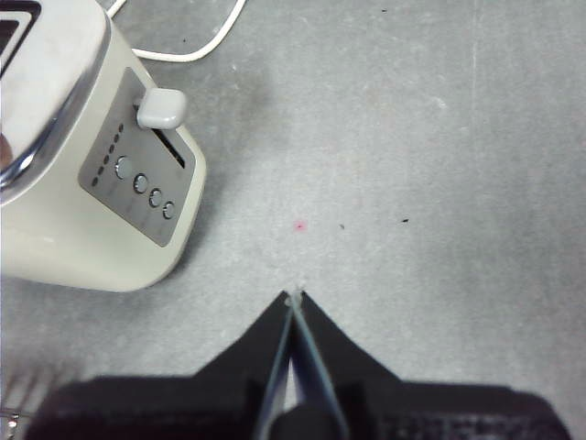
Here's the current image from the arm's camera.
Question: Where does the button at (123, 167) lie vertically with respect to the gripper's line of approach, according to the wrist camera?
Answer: Up by 1.0 cm.

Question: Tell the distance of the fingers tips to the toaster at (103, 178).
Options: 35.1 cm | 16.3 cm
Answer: 16.3 cm

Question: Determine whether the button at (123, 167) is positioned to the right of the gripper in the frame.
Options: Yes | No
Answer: No

